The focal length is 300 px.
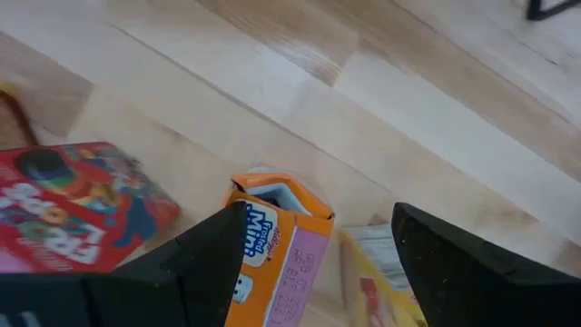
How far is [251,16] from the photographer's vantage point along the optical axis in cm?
21.0

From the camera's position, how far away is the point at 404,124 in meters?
0.225

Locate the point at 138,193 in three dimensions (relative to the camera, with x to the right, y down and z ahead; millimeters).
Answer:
(-98, 18, 184)

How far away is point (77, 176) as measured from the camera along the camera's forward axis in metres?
0.152

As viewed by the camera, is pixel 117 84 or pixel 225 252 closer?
pixel 225 252

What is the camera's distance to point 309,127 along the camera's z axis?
0.723ft

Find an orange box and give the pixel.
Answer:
(273, 250)

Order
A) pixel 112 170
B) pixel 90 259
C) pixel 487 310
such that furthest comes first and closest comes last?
pixel 112 170, pixel 90 259, pixel 487 310

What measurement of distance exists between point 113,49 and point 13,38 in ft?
0.218

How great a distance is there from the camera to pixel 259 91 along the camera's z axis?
0.215 m

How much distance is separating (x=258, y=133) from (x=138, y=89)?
91 millimetres

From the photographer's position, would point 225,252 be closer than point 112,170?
Yes

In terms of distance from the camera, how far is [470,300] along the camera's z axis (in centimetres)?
6.6

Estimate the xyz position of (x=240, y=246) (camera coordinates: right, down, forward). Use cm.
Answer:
(-1.7, 2.6, 9.4)

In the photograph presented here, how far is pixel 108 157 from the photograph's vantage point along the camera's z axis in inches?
7.53

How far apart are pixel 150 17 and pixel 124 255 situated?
164 mm

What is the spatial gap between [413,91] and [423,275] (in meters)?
0.173

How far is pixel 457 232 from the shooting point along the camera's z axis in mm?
79
